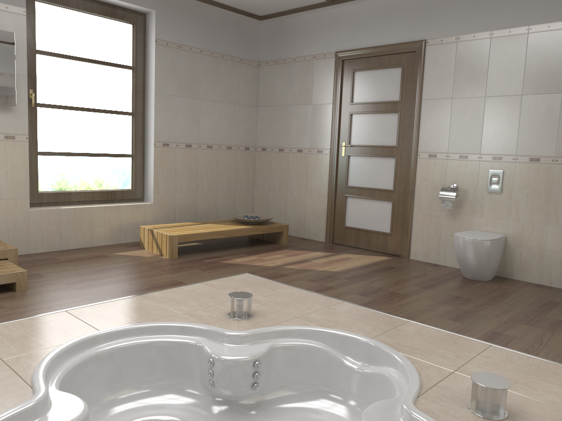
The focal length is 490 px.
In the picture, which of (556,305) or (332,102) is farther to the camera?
(332,102)

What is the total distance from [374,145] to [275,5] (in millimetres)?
1892

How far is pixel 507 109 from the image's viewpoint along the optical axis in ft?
13.7

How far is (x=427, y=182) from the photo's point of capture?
4.71m

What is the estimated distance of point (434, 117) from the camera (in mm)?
4623

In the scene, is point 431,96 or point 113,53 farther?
point 113,53

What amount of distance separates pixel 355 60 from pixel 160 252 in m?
2.85

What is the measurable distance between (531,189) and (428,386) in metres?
2.59

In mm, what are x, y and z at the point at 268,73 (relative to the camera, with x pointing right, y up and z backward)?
(-161, 1716, -6076)

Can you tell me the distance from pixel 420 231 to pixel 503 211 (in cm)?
80

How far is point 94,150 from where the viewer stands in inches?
194

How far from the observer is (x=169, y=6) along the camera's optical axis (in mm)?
5158

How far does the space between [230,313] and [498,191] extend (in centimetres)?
269

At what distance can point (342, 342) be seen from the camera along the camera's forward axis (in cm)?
272

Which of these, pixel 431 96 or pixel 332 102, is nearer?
pixel 431 96

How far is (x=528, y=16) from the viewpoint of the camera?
4023mm

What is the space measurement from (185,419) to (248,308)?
0.72 metres

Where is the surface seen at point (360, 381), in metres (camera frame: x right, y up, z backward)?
(0.43, -0.92, -2.61)

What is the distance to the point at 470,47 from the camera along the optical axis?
4359 mm

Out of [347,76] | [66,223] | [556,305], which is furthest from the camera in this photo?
[347,76]

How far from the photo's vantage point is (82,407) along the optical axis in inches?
77.4

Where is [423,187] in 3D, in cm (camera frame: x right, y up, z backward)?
(139, 22, -475)

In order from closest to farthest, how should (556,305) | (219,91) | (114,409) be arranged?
1. (114,409)
2. (556,305)
3. (219,91)
